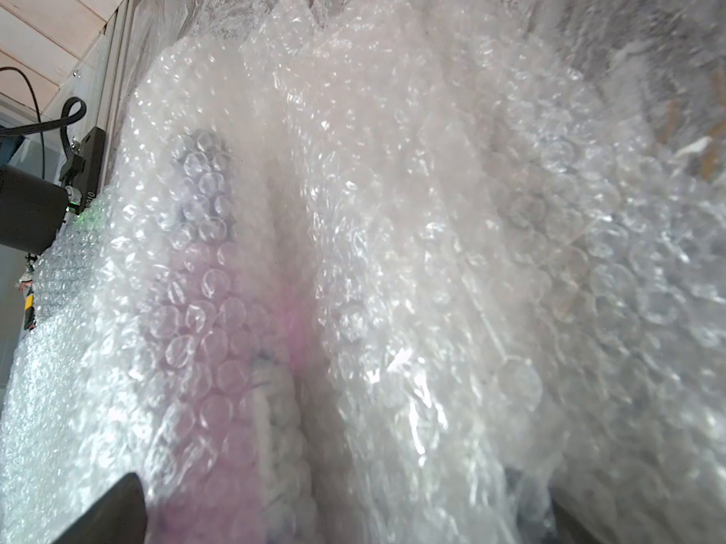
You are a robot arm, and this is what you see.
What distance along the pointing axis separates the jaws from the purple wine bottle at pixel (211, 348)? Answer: 3.2 cm
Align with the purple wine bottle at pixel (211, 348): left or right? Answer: left
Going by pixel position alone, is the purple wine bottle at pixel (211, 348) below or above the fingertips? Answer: above
